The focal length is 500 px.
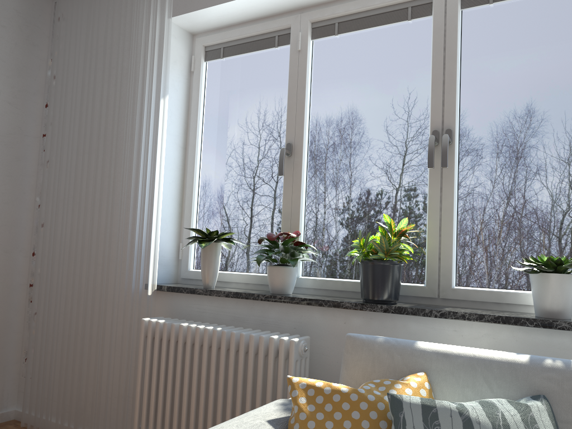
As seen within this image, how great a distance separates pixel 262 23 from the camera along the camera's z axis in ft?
9.08

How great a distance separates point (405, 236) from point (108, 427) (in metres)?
1.90

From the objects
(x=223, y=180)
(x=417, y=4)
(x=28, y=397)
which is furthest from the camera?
(x=28, y=397)

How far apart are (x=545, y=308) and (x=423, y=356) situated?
528 mm

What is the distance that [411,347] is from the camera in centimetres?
167

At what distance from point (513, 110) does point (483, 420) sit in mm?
1372

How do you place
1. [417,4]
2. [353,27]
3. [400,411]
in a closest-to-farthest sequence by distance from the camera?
[400,411] < [417,4] < [353,27]

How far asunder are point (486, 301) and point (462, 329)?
252mm

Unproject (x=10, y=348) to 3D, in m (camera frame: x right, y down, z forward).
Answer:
(-1.76, 0.80, 3.17)

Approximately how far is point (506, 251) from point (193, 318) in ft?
4.99

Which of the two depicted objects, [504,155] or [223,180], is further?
[223,180]

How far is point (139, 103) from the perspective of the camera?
9.06 ft

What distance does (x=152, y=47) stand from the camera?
9.05ft

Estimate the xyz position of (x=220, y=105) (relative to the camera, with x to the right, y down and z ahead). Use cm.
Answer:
(-38, -69, 291)

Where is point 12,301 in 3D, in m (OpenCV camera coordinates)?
(-1.76, 0.51, 3.18)

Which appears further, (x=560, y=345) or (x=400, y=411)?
(x=560, y=345)

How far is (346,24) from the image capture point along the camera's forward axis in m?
2.54

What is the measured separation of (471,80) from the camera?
2209 mm

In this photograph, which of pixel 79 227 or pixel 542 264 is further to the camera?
pixel 79 227

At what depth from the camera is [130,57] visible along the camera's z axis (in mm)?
2828

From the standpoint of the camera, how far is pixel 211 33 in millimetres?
2962

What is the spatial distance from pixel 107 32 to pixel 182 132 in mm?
746

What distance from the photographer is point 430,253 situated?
7.18 feet
